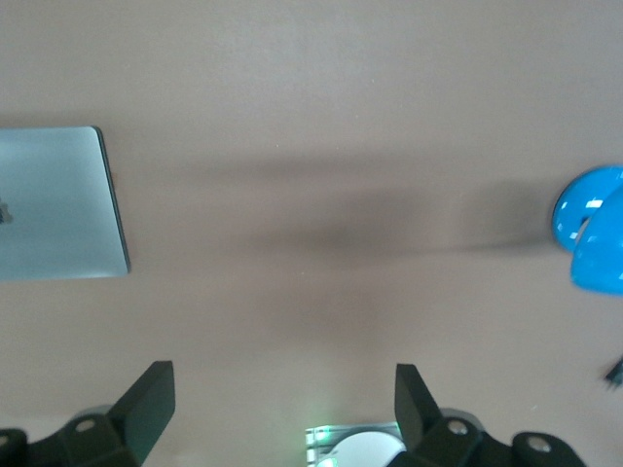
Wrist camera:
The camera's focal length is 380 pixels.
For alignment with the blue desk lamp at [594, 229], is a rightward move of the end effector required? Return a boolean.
true
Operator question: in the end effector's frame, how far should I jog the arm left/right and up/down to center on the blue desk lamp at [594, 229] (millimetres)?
right by 262; up by 45
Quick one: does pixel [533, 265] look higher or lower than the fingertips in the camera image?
higher
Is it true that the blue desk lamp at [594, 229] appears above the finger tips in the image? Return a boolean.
true
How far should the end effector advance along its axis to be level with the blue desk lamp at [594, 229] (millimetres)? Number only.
172
